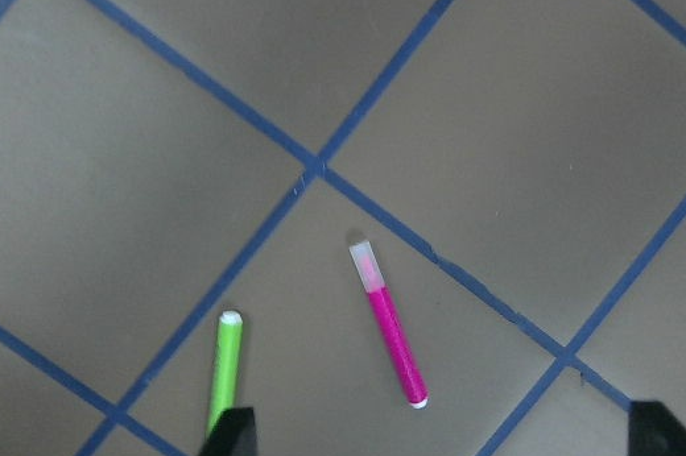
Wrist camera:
- What's the left-right separation from the fingertips to the pink pen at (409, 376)?
- Left 0.001 m
- how far forward along the approach axis is the pink pen relative to the finger tips
- 0.285 m
